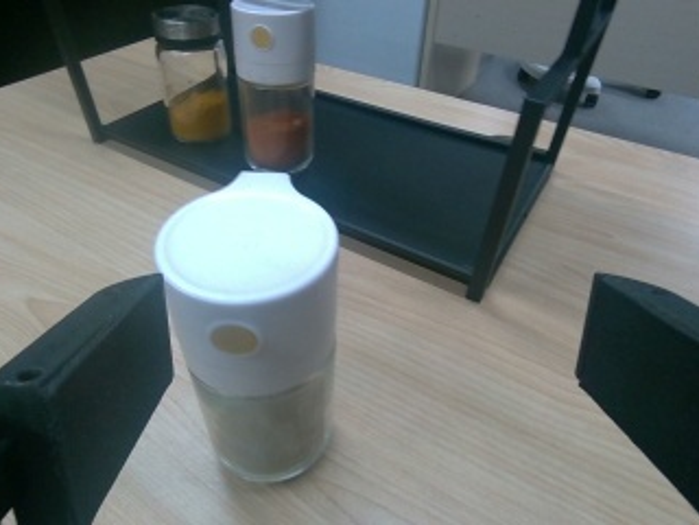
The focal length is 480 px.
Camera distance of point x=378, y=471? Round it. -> About 0.27 meters.
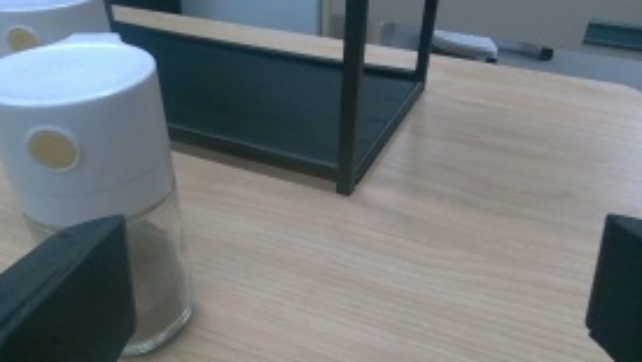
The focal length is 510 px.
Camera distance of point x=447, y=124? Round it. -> About 0.50 meters.
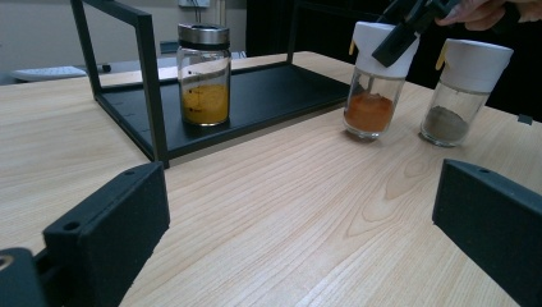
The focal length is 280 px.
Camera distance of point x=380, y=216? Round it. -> About 0.30 meters.
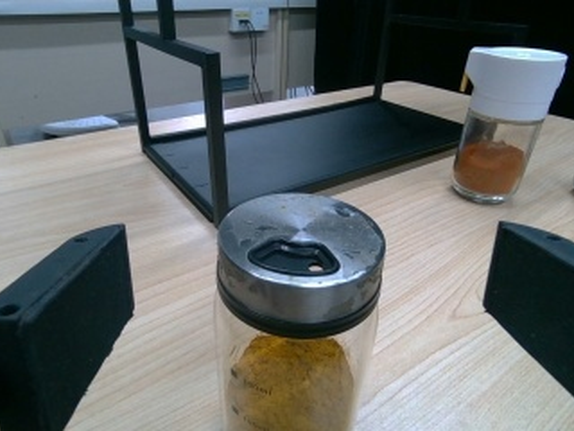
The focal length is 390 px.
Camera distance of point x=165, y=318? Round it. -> About 0.27 meters.
